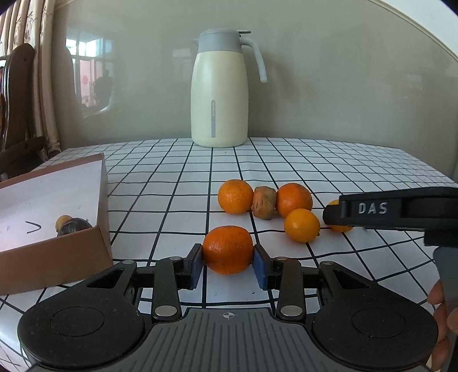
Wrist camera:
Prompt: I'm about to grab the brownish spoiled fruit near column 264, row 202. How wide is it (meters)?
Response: 0.023

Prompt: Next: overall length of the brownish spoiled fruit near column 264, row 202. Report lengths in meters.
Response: 0.034

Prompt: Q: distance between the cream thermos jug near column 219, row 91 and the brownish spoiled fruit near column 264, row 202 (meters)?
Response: 0.298

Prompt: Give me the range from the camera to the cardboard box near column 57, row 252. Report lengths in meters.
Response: 0.118

